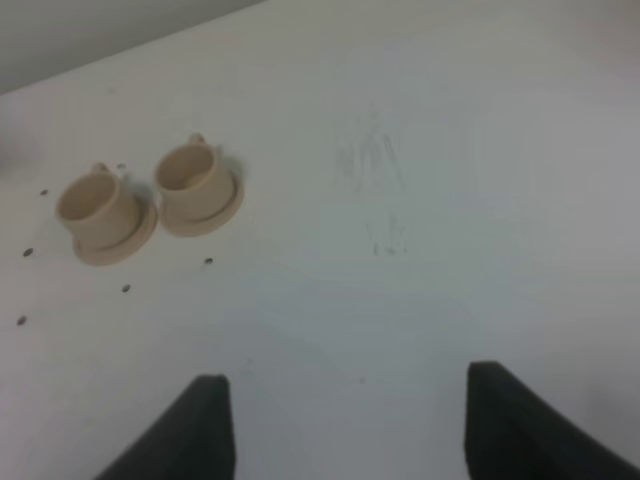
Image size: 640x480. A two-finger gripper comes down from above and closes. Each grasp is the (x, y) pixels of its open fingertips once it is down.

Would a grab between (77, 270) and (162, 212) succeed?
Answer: No

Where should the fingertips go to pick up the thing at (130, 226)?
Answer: [[60, 243], [143, 190]]

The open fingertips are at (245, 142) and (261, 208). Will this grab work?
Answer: No

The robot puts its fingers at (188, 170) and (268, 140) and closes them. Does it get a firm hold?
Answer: No

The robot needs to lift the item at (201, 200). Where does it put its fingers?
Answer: [[154, 204], [237, 171]]

